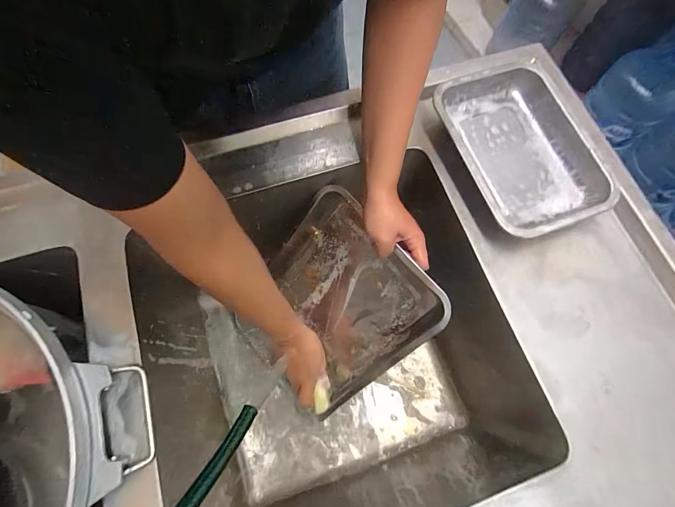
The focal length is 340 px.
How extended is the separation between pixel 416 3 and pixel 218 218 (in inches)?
13.47

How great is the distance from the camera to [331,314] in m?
0.648

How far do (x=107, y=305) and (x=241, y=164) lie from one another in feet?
0.844

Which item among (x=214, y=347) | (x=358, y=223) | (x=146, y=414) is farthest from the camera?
(x=214, y=347)

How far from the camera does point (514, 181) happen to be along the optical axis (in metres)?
0.509

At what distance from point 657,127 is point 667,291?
115.1cm

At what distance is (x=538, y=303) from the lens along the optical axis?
45.5 centimetres

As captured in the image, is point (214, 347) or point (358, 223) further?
point (214, 347)

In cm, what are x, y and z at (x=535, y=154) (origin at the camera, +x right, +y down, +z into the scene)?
(31.1, -15.5, 52.8)

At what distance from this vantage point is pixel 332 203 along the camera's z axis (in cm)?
57.3

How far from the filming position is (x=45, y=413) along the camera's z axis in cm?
44.1

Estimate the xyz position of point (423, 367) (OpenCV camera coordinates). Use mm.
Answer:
(180, 238, 701)

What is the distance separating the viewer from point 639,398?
1.357 ft

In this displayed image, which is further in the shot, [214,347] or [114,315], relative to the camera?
[214,347]

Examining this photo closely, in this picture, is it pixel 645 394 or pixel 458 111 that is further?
pixel 458 111

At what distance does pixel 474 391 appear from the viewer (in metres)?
0.630

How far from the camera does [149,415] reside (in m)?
0.386

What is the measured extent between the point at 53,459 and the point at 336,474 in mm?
441

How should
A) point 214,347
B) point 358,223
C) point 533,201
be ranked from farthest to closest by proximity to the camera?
point 214,347, point 358,223, point 533,201

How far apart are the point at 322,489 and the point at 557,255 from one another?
0.553 meters

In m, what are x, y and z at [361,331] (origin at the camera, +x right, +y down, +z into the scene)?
(0.045, 0.143, 0.619)

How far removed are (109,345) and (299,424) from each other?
0.372 metres

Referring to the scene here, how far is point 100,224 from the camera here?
463 mm
